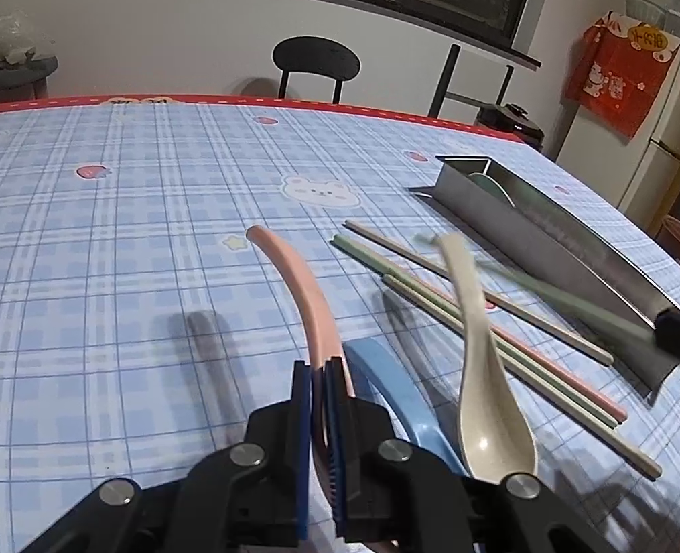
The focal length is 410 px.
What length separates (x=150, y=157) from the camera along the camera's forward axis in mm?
317

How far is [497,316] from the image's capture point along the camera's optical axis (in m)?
0.264

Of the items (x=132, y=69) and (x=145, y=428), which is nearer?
(x=145, y=428)

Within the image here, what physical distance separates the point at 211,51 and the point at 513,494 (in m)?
1.275

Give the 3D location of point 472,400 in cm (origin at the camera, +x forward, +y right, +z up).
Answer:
(17.1, 5.9, -5.5)

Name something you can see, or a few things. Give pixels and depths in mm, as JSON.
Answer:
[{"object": "pale pink plastic soup spoon", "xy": [297, 278], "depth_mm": 145}, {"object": "counter", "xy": [46, 258], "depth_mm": 195}]

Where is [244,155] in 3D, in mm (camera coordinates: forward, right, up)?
(360, -87, 111)

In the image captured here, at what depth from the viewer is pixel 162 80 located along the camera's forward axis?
3.394ft

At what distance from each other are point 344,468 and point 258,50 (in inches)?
50.59

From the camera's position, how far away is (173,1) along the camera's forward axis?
89.8cm

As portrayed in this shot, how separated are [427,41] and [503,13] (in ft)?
1.894

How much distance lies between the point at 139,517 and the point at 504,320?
0.252 m

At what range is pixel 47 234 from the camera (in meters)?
0.209

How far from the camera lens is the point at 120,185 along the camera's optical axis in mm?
272

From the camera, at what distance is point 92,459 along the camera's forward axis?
0.125m

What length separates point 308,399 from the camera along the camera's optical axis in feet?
0.331

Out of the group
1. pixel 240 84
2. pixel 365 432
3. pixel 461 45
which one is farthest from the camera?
pixel 461 45

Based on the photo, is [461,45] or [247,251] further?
[461,45]
